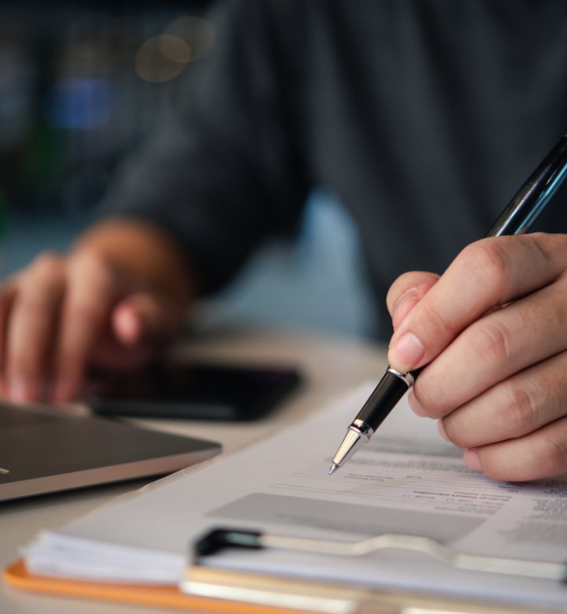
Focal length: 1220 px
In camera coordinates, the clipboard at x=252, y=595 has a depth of 45.0 centimetres.
